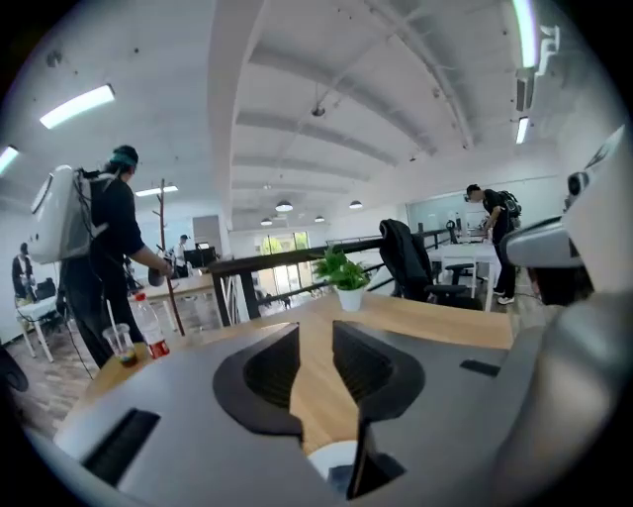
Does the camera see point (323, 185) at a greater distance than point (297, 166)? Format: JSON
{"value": true}
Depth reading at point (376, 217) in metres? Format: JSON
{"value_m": 6.56}
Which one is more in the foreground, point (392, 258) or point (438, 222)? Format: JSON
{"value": "point (392, 258)"}
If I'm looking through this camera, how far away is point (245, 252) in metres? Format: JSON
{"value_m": 6.92}
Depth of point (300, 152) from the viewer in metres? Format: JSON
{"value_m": 3.94}
